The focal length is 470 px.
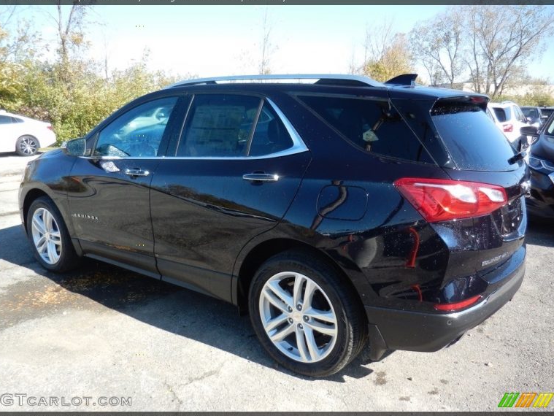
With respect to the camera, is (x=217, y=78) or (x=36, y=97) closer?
(x=217, y=78)

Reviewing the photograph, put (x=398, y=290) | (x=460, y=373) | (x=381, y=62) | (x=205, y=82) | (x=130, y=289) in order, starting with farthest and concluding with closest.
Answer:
(x=381, y=62)
(x=130, y=289)
(x=205, y=82)
(x=460, y=373)
(x=398, y=290)

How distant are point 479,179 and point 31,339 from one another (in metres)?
3.20

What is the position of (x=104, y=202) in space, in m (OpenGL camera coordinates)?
(-1.44, 0.05, -3.93)

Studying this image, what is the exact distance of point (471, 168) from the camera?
258cm

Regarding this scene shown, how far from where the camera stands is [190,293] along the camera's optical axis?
4.23 m

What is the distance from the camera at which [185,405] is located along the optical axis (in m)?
2.68

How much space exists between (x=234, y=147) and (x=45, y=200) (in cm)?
241

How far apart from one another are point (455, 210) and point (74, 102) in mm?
17326

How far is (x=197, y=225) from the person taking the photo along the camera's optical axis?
3285 millimetres

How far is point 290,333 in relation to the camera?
3060 mm

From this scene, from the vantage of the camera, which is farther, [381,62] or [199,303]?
[381,62]

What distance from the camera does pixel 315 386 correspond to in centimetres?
286

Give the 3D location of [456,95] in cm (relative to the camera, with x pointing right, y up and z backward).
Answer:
(109, 68, -282)

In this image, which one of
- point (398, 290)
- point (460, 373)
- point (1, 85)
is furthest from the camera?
point (1, 85)

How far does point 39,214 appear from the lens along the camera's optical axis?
4685 millimetres

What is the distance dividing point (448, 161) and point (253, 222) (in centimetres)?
121

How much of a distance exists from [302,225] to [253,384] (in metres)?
1.03

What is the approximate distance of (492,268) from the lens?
2656 mm

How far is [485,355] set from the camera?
3167 millimetres

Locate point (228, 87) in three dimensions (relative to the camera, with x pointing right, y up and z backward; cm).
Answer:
(-35, 88, -341)

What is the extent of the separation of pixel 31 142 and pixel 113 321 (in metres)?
13.5

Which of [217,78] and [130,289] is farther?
[130,289]
